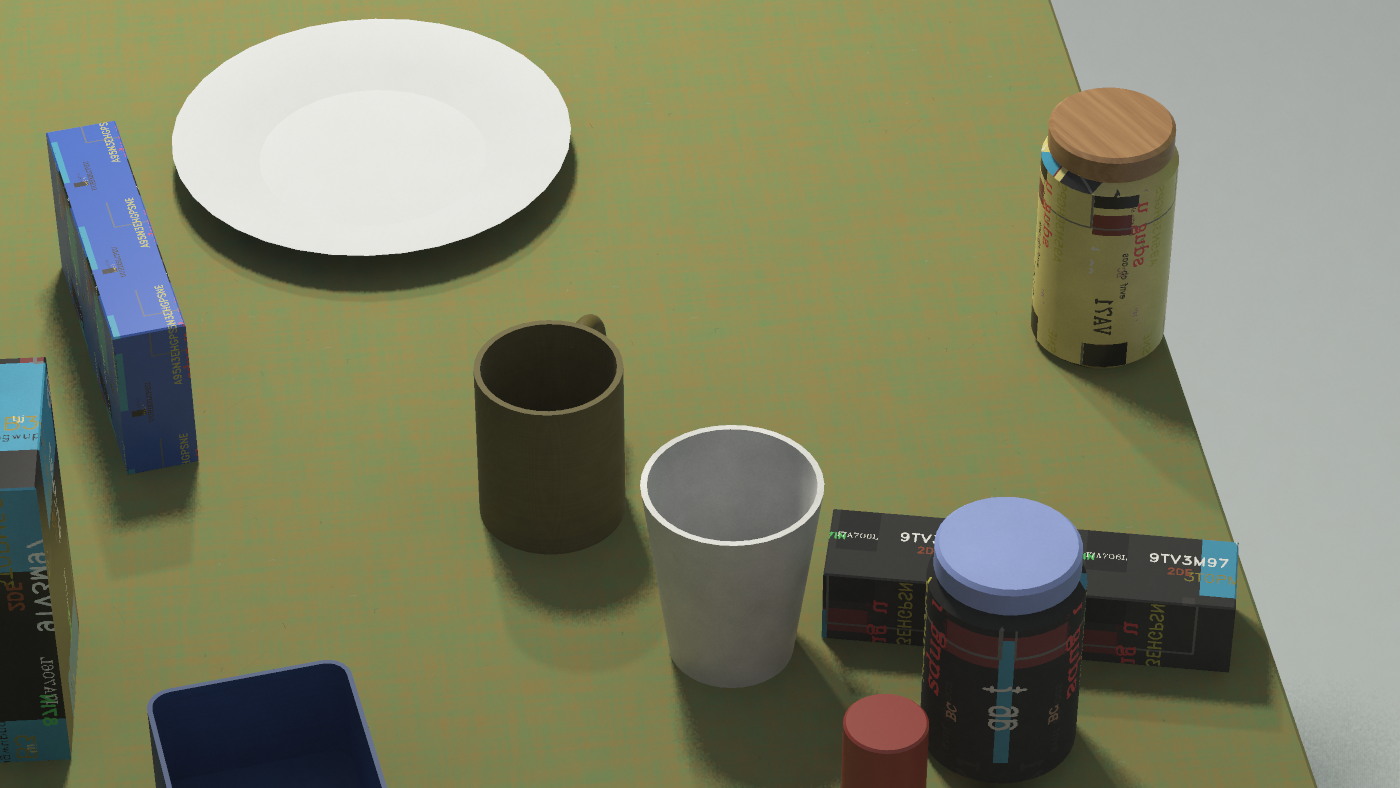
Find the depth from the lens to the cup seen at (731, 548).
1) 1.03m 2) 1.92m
2) 1.92m
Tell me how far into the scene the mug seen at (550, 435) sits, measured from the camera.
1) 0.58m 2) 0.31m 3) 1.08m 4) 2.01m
4) 2.01m
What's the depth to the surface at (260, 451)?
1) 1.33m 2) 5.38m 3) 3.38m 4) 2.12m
4) 2.12m
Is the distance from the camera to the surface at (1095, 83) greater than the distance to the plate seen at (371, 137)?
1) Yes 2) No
1) Yes
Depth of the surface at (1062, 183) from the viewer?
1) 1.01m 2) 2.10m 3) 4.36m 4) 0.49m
2) 2.10m
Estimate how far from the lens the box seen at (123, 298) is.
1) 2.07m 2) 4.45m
1) 2.07m
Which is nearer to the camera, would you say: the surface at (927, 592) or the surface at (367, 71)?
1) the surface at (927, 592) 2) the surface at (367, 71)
1) the surface at (927, 592)
